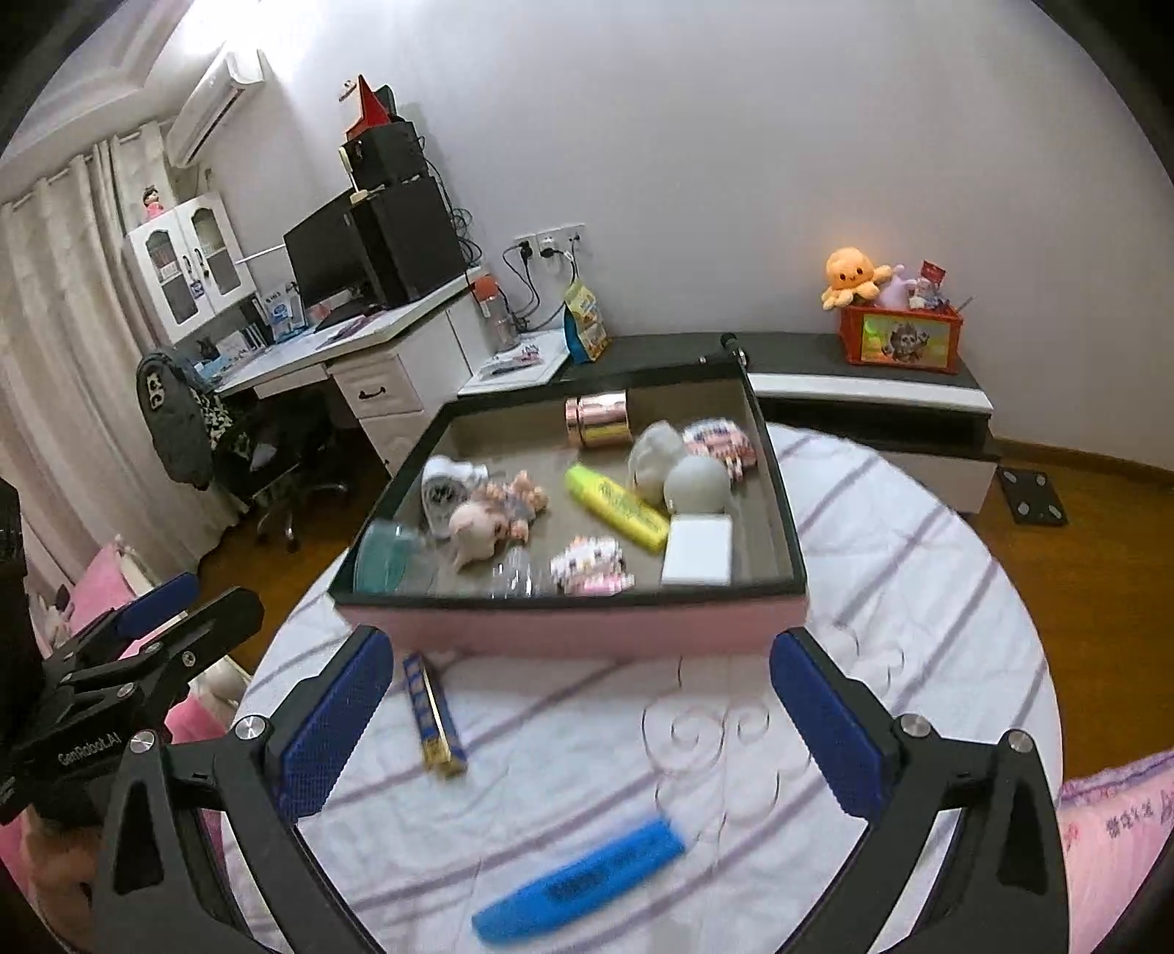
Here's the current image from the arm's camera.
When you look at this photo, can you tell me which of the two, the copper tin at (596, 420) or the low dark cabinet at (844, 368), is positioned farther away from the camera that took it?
the low dark cabinet
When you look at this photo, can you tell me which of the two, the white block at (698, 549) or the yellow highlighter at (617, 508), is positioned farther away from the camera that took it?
the yellow highlighter
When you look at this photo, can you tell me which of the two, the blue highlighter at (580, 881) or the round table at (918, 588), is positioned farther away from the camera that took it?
the round table
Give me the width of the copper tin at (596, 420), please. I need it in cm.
4.9 cm
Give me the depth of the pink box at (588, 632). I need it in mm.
224 mm
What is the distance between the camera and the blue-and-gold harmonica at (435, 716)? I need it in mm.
219 mm
